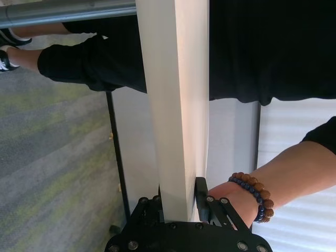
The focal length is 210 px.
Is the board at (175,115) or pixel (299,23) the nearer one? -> board at (175,115)
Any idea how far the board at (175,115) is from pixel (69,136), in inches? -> 45.3
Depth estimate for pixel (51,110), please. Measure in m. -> 1.004
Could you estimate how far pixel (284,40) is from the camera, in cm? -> 38.8
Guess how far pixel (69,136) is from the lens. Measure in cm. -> 112.3
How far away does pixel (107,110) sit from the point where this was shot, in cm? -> 145.7
